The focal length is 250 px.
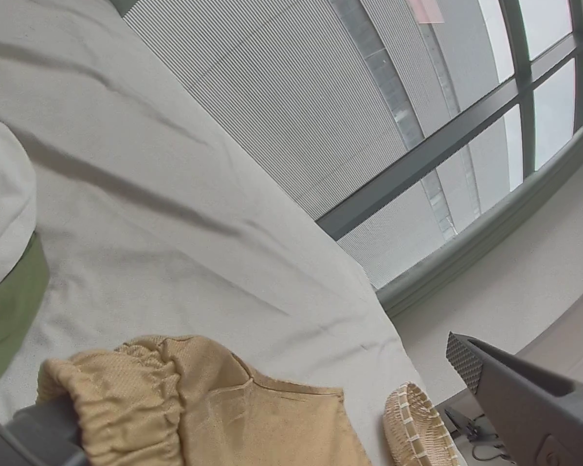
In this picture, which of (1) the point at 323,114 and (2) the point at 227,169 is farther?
(1) the point at 323,114

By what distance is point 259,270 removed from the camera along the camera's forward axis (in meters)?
0.468

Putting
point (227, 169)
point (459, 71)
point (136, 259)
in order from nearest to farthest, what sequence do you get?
1. point (136, 259)
2. point (227, 169)
3. point (459, 71)

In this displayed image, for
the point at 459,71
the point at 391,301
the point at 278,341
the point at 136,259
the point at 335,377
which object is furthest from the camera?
the point at 391,301

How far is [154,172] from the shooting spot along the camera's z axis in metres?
0.359

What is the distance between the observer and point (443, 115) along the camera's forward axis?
116.8 cm

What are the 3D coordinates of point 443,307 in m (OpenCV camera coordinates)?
(1.190, 0.610, 1.756)

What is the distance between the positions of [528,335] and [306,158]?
75.50 inches

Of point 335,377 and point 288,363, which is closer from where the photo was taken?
point 288,363

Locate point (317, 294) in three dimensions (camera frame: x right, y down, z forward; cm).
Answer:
(6.3, 15.6, 63.2)

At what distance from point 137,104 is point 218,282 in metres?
0.377

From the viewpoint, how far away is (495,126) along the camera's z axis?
45.92 inches

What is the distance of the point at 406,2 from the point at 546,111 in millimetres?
1470

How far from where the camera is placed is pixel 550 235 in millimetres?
1409

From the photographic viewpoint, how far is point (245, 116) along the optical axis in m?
0.981

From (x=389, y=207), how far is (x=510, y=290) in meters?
1.254

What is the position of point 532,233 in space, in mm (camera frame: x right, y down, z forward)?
(1965, 40, 1527)

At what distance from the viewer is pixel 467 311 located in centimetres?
162.0

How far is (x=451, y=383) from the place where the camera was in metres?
1.439

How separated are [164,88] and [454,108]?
1.422m

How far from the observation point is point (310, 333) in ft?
1.560

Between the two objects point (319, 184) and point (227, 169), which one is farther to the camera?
point (319, 184)

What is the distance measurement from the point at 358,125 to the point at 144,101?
959mm
